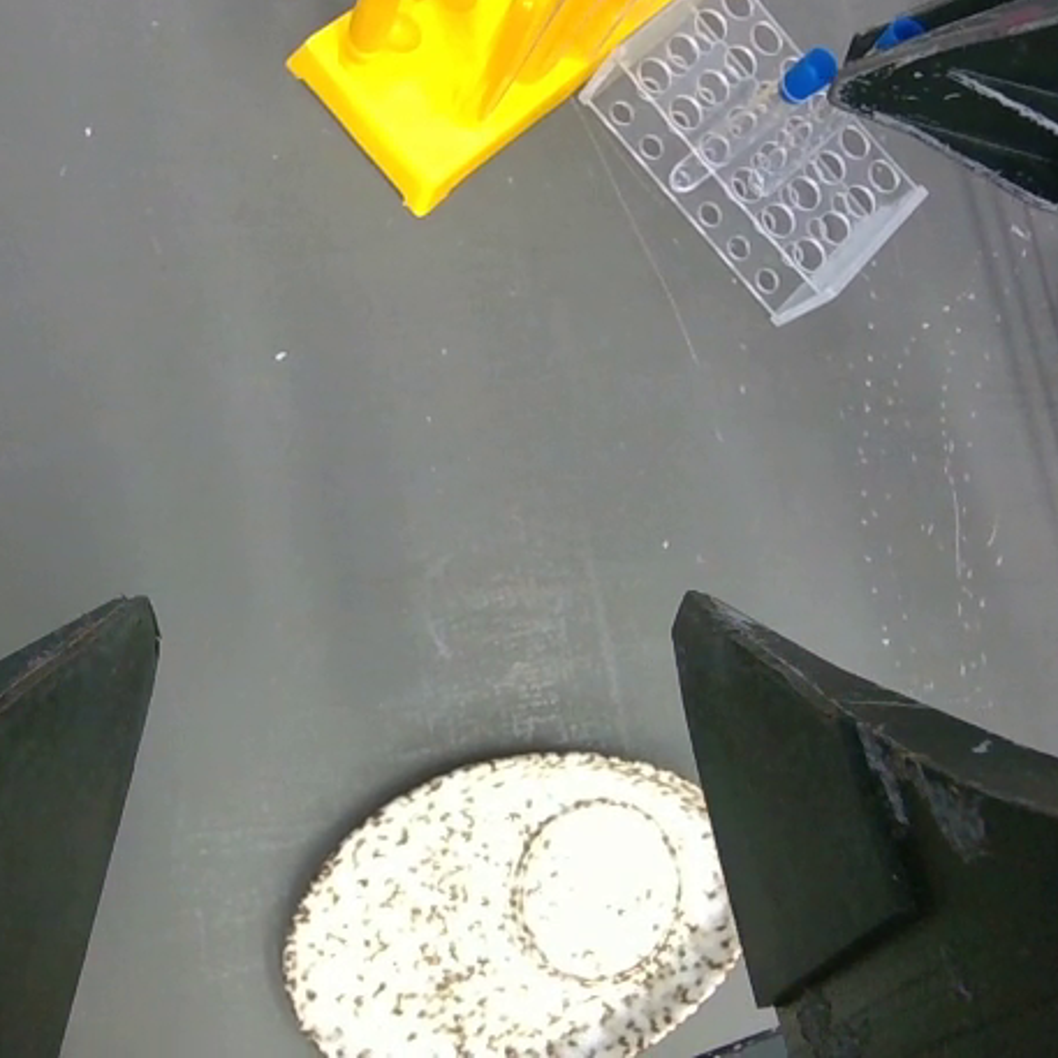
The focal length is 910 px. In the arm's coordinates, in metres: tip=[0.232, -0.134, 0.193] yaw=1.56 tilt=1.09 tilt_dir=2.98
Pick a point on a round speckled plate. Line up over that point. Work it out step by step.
Round speckled plate: pixel (529, 906)
Where the gripper would land: (277, 653)
Offset right in the picture ≈ 0.092 m
Offset up in the picture ≈ -0.090 m
Picture right, in the arm's axes = (cos(yaw), sin(yaw)) = (cos(1.56), sin(1.56)) = (0.011, 1.000)
Picture up, in the arm's axes = (-sin(yaw), cos(yaw)) = (-1.000, 0.011)
Move = offset right × picture right + offset up × picture up = 0.092 × (0.011, 1.000) + (-0.090) × (-1.000, 0.011) = (0.091, 0.091) m
Goal = tip + move = (0.232, -0.134) + (0.091, 0.091) = (0.323, -0.043) m
Distance to move = √(0.091² + 0.091²) = 0.129 m
Already lined up (within 0.02 m)? 0.129 ≥ 0.02, so no
